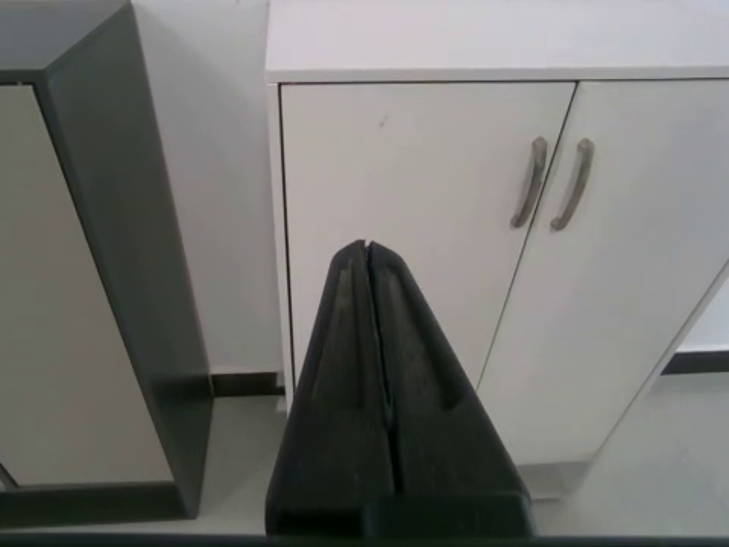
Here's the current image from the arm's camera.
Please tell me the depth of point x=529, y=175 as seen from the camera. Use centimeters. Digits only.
48.2
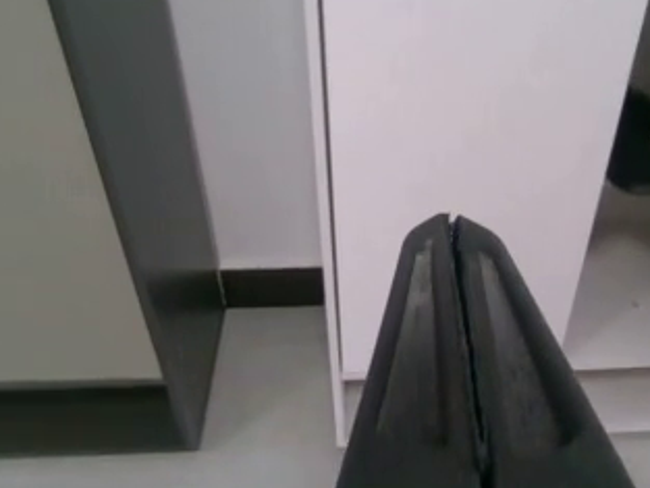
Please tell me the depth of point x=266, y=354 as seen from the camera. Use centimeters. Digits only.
98.8
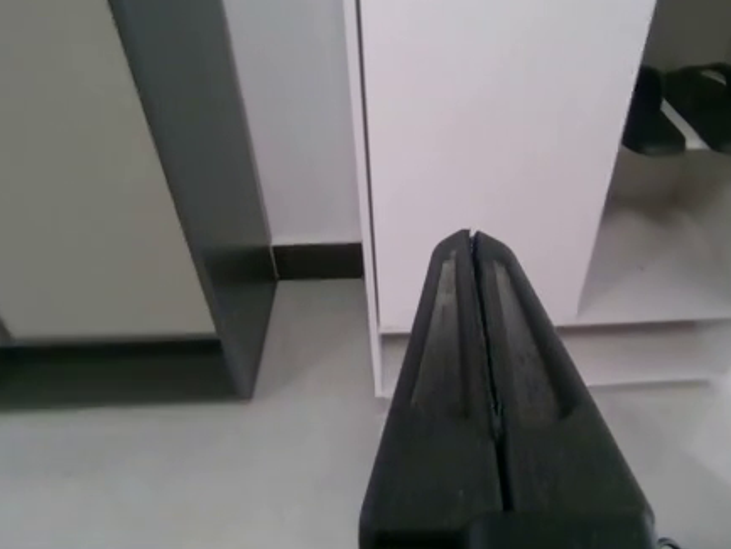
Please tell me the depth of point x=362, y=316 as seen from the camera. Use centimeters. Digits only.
92.0
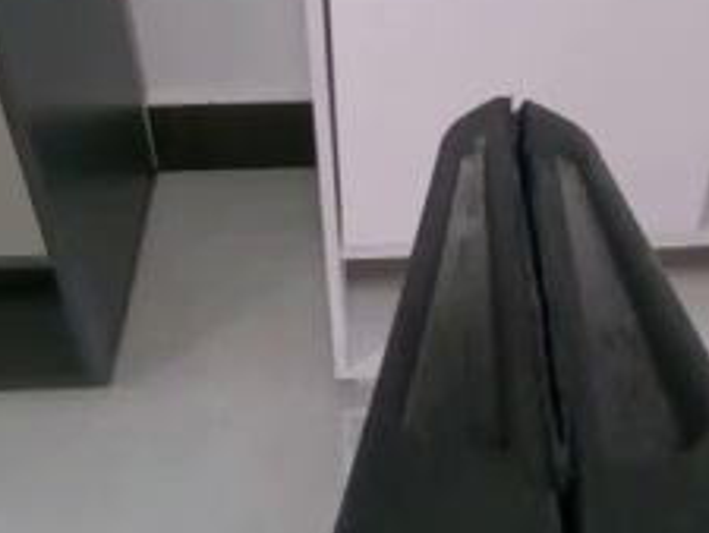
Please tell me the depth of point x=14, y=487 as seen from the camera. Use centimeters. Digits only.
78.2
